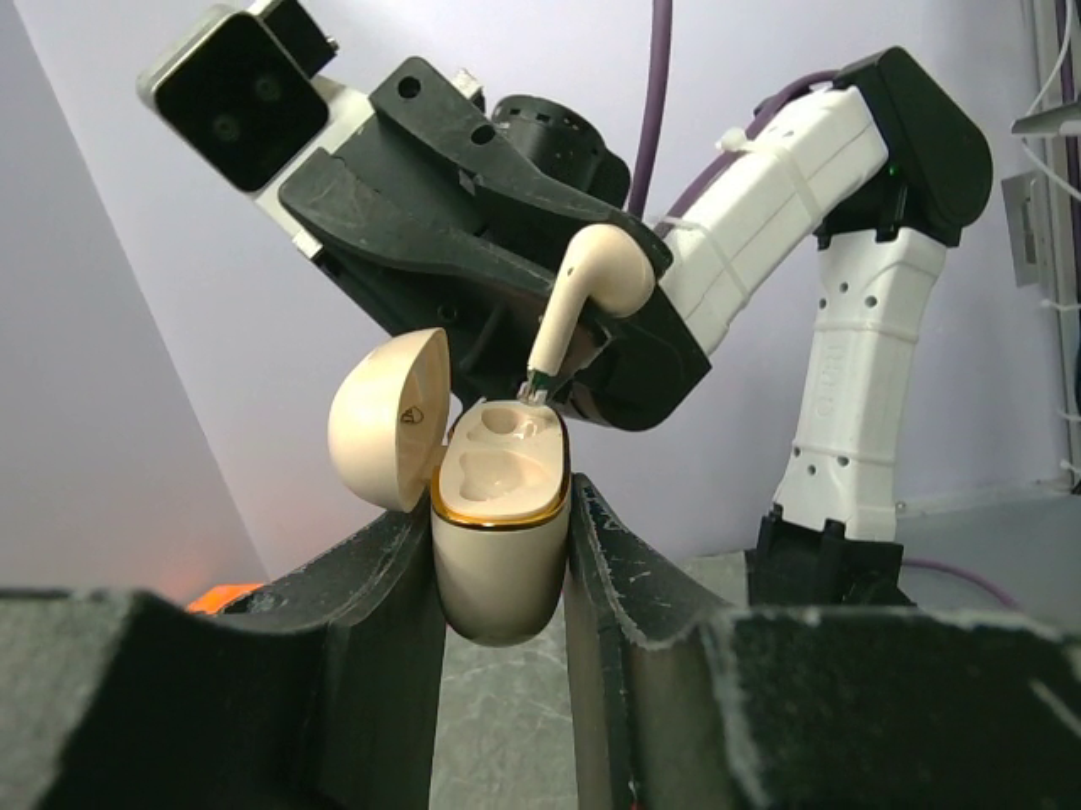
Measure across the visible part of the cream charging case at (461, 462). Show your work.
True span ≈ 5.0 cm
Edge pixels: (376, 349), (558, 592)
Span in the image = sqrt((558 - 376)^2 + (592 - 349)^2) = 304 px
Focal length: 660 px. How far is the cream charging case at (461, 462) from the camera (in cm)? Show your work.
Distance = focal length * true span / span in the image = 660 * 5.0 / 304 = 10.9 cm
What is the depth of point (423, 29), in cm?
67.0
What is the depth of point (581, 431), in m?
0.772
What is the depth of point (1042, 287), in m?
0.601
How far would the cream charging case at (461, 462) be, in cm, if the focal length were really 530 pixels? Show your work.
Distance = focal length * true span / span in the image = 530 * 5.0 / 304 = 8.7 cm
